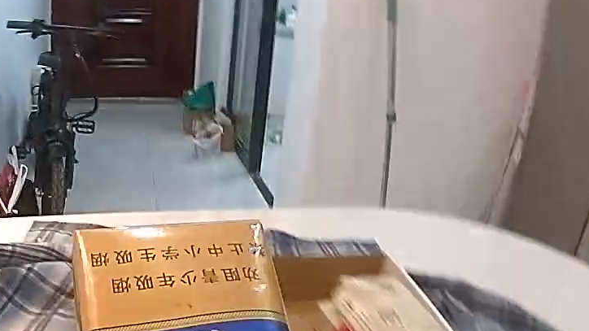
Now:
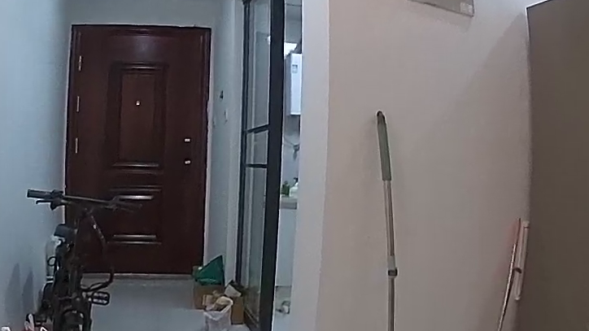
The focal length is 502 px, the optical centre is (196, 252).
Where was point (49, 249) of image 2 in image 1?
[33, 77]
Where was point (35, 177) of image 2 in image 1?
[17, 4]
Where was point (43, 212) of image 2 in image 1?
[24, 41]
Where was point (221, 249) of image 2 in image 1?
[213, 74]
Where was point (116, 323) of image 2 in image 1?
[101, 152]
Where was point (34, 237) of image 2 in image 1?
[18, 64]
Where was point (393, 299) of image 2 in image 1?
[389, 144]
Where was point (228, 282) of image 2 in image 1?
[218, 108]
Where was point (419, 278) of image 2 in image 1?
[418, 127]
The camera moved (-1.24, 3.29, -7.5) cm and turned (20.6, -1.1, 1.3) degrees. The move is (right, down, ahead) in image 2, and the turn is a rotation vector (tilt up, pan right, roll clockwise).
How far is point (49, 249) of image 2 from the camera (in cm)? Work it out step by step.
Match in image 1: (33, 77)
Lens distortion: too large to triangulate
Estimated depth ≈ 349.7 cm
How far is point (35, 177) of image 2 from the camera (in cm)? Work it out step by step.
Match in image 1: (17, 4)
Lens distortion: too large to triangulate
Estimated depth ≈ 302.6 cm
